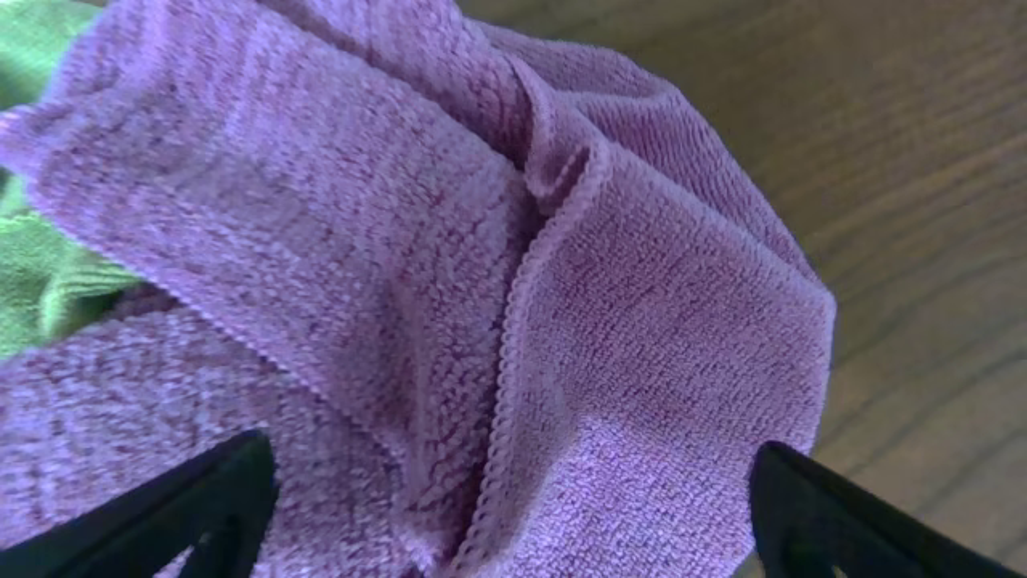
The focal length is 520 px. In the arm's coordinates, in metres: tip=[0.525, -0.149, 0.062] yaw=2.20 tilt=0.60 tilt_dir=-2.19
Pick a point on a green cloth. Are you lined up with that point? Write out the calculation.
Green cloth: at (61, 283)
Going straight down, the gripper lands at: (521, 464)
Gap right in the picture ≈ -0.097 m
Gap up in the picture ≈ 0.037 m
Picture right, in the arm's axes = (cos(yaw), sin(yaw)) = (cos(2.20), sin(2.20)) = (-0.589, 0.808)
Picture up, in the arm's axes = (-sin(yaw), cos(yaw)) = (-0.808, -0.589)
Move = gap right × picture right + gap up × picture up = -0.097 × (-0.589, 0.808) + 0.037 × (-0.808, -0.589) = (0.027, -0.100) m
Goal = tip + move = (0.525, -0.149) + (0.027, -0.100) = (0.552, -0.249) m
Length of the move = √(0.027² + (-0.100)²) = 0.104 m
Lined up (within 0.02 m)? 0.104 ≥ 0.02, so no
